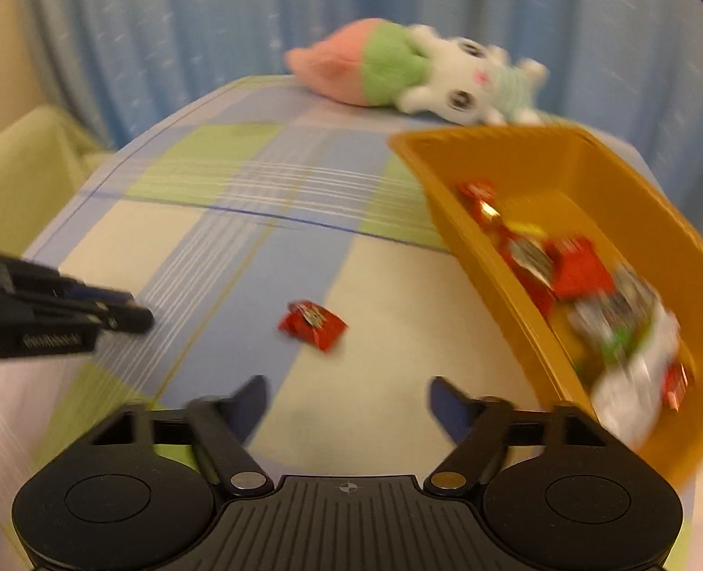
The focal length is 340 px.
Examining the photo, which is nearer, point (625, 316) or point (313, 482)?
point (313, 482)

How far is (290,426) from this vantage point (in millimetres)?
167

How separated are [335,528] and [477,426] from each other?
4.7 cm

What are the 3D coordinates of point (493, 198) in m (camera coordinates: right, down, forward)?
(0.110, -0.068, 0.244)

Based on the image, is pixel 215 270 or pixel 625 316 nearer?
pixel 625 316

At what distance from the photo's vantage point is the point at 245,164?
1.128 feet

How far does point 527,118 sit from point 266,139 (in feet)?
1.088

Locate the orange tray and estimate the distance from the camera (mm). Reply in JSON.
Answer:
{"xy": [499, 268], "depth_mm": 145}

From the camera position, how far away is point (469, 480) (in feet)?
0.182

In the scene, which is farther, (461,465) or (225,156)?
(225,156)

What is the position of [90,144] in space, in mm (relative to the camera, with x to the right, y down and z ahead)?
(-962, -536, 912)

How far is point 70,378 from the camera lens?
18.3cm

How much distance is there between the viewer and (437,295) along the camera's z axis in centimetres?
21.9

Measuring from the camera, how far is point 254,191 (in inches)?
12.08

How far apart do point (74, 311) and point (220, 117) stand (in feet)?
1.389

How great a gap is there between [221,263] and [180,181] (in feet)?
0.524

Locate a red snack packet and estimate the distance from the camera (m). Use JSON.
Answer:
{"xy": [312, 325], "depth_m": 0.197}

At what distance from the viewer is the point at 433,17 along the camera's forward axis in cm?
42.5

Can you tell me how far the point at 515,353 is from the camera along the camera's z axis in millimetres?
176

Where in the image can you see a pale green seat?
(24, 176)
